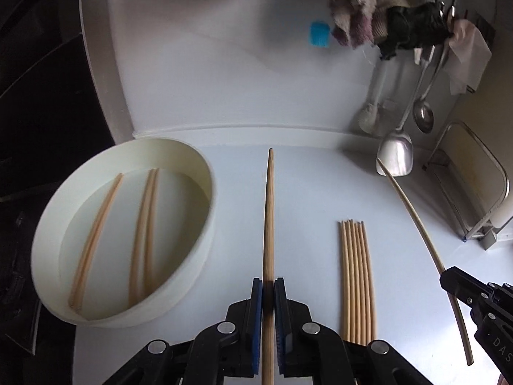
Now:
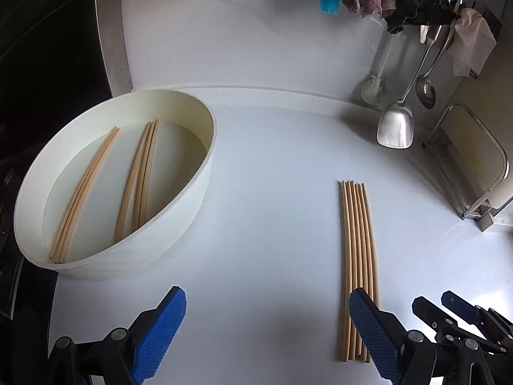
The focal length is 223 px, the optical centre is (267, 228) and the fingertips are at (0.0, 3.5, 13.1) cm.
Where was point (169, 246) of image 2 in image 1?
[178, 300]
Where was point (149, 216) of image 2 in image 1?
[159, 269]
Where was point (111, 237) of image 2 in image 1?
[126, 289]
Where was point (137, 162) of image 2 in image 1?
[144, 213]
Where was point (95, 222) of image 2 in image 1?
[109, 272]
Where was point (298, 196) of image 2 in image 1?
[298, 242]
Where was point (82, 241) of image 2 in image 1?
[99, 291]
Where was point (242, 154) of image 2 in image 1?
[243, 200]
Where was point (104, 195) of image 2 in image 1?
[114, 244]
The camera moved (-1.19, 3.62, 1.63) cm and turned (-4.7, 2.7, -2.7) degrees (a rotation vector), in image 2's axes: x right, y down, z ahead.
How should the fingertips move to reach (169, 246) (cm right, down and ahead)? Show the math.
In image 1: (178, 300)
Lens distortion: too large to triangulate
Estimated depth: about 21.3 cm
Right of the camera: about -10.0 cm
Down from the camera: about 1.8 cm
From the fingertips = (right, down, depth) - fingertips = (-10.0, 1.8, 21.3) - (0.0, 3.5, 13.1) = (-10.0, -1.7, 8.2) cm
Would closing now pinch that exact spot? no
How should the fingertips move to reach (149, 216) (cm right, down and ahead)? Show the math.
In image 1: (159, 269)
Lens distortion: too large to triangulate
Estimated depth: about 21.6 cm
Right of the camera: about -12.6 cm
Down from the camera: about -1.3 cm
From the fingertips = (right, down, depth) - fingertips = (-12.6, -1.3, 21.6) - (0.0, 3.5, 13.1) = (-12.6, -4.8, 8.5) cm
Would closing now pinch that exact spot? no
